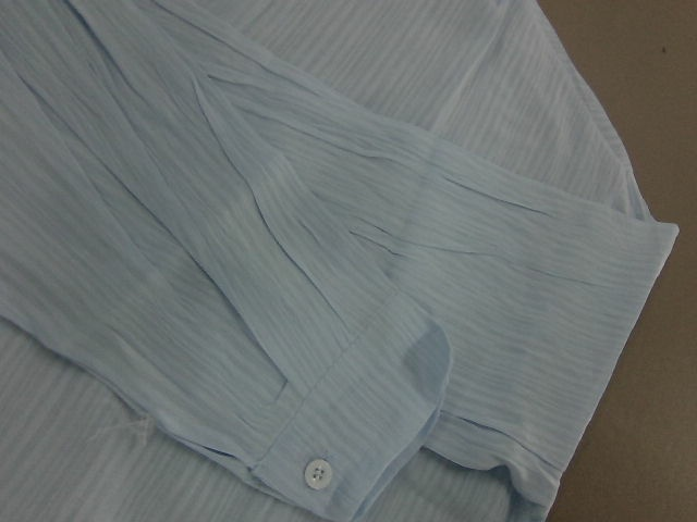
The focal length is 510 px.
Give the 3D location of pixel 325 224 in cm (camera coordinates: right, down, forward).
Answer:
(-1.1, -1.9, 24.3)

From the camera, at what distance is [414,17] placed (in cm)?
27.7

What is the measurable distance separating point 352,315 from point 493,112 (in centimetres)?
14.6

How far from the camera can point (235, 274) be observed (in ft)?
0.731

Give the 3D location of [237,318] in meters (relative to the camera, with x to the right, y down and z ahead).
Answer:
(-0.049, 0.024, 0.222)

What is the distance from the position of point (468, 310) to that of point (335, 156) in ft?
0.346

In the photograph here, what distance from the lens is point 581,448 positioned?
28.4 cm

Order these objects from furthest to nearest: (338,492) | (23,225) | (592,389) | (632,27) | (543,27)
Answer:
1. (632,27)
2. (543,27)
3. (592,389)
4. (338,492)
5. (23,225)

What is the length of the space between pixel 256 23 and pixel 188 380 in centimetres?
16.9

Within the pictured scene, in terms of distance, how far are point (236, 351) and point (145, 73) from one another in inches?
5.03

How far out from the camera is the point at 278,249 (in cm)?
23.2

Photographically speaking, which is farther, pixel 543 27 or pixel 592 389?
pixel 543 27

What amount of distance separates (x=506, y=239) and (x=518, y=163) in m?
0.046

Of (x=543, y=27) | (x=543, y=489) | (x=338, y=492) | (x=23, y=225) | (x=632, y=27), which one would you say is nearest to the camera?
(x=23, y=225)

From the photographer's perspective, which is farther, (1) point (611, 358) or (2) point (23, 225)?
(1) point (611, 358)

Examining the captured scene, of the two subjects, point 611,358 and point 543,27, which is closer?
point 611,358

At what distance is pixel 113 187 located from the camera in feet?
0.689

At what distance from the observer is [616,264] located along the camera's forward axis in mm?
301

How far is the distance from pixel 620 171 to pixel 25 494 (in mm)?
350

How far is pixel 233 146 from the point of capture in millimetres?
231

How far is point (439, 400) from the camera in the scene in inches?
9.90

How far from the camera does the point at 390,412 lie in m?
0.242

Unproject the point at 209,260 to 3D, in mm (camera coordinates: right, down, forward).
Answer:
(-60, -2, 220)
